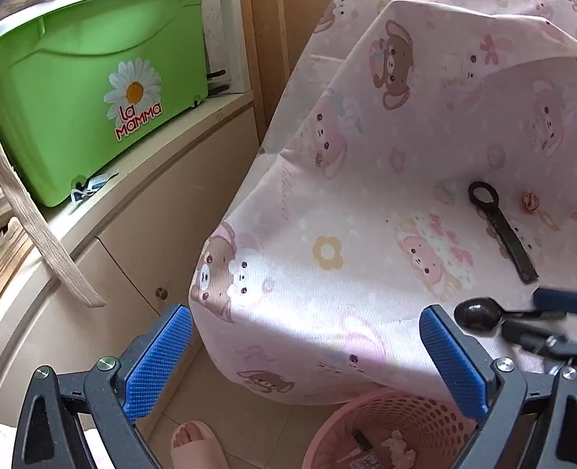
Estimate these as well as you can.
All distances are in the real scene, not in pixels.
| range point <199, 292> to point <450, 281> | 7.6in. |
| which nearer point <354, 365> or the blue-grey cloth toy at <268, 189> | No blue-grey cloth toy in this image. |
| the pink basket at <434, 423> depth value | 12.2in. |
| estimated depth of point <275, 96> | 27.0in. |
